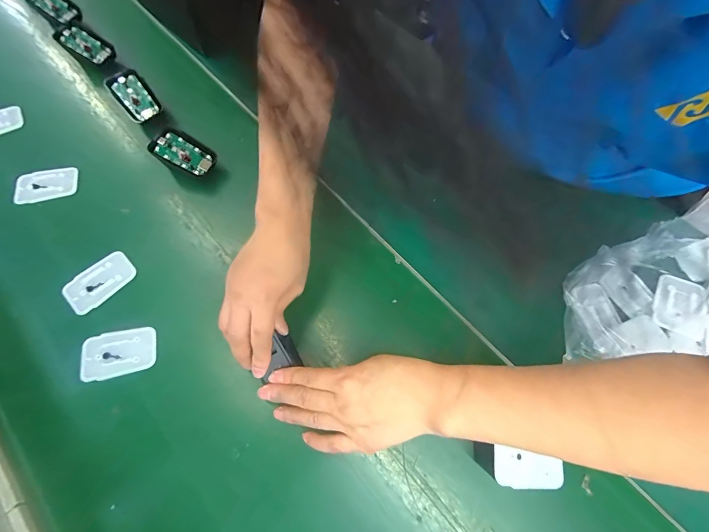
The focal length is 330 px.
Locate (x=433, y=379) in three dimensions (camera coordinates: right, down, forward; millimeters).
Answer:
(61, 87, 251)

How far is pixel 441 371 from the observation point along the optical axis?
25.2 centimetres

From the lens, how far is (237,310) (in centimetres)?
28.2

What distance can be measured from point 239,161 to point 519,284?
14.64 inches

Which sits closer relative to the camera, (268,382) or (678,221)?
(268,382)

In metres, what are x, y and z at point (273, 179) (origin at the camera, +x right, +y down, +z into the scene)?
(-0.075, -0.079, 0.301)

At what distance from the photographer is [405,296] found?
1.194ft

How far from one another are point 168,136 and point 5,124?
0.250 meters

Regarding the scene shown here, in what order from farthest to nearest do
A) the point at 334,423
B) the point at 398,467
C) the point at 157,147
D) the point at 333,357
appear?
1. the point at 157,147
2. the point at 333,357
3. the point at 398,467
4. the point at 334,423

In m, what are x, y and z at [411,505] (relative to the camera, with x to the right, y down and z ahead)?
(0.050, 0.210, 0.289)

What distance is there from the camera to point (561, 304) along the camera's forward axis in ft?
1.118

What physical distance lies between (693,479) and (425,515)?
0.632ft

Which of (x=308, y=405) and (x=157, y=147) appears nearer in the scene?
(x=308, y=405)

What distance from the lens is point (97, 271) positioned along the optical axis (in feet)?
1.173

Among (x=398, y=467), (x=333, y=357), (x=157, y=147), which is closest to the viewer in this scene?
(x=398, y=467)

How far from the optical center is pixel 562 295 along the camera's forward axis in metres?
0.342

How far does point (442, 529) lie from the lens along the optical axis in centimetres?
28.1

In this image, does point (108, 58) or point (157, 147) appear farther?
point (108, 58)

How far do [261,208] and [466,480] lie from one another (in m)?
0.306

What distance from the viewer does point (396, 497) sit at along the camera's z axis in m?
0.291

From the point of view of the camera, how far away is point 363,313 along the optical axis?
363 millimetres

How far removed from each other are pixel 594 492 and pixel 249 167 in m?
0.507

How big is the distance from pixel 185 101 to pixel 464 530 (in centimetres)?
57.6
